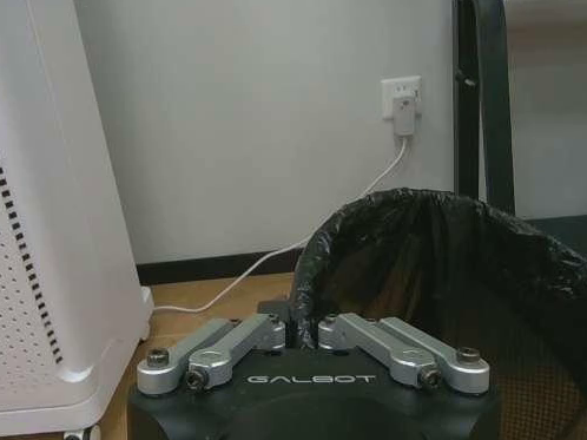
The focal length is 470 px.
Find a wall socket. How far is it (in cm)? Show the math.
Position in the image: (395, 89)
Edges: (383, 98), (420, 97)
Apparent size = sqrt((420 - 383)^2 + (98 - 97)^2) = 37 px
True size: about 8.1 cm
Depth = focal length * true size / apparent size = 470 * 8.1 / 37 = 102.9 cm
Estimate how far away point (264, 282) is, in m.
1.129
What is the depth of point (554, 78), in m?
0.995
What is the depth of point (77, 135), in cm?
70.1
